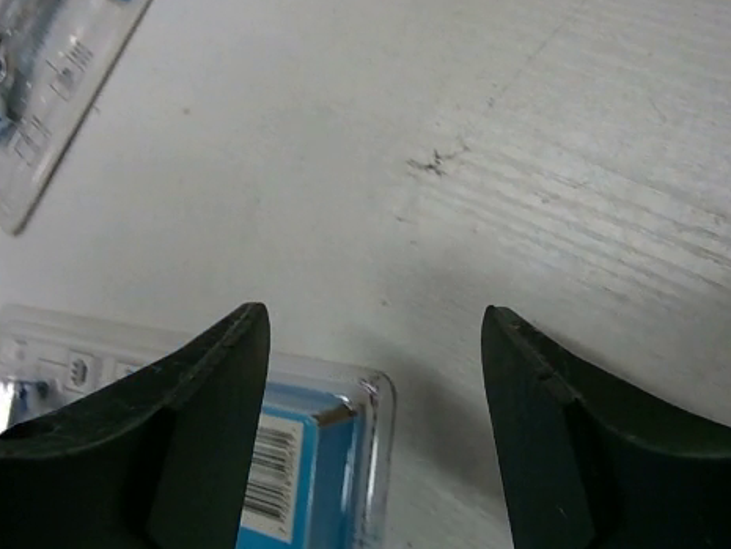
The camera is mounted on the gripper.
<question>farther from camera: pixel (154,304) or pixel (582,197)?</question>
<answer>The more distant is pixel (154,304).</answer>
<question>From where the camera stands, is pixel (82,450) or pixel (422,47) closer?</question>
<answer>Closer: pixel (82,450)</answer>
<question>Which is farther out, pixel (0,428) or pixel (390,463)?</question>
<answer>Pixel (0,428), it's more distant.</answer>
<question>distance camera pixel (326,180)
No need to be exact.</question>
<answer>I'd estimate 8 inches.</answer>
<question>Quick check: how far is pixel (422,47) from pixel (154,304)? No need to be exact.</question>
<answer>About 5 inches.</answer>
